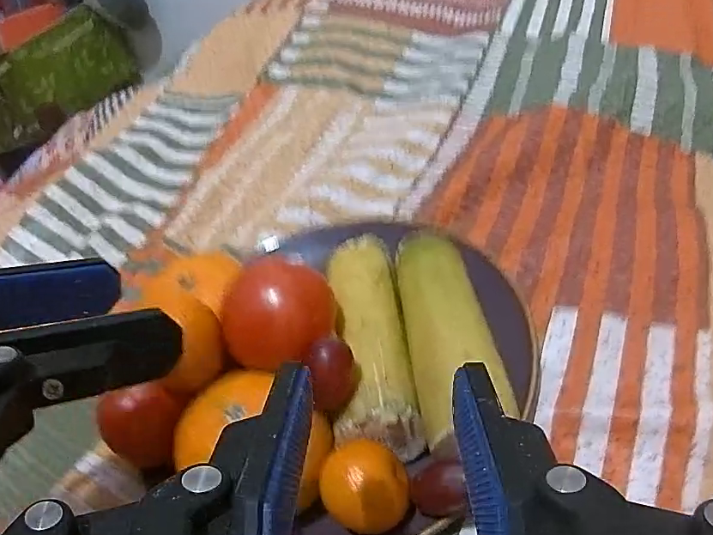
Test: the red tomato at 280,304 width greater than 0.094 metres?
No

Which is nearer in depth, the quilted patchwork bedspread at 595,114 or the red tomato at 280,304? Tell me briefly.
It looks like the red tomato is nearer.

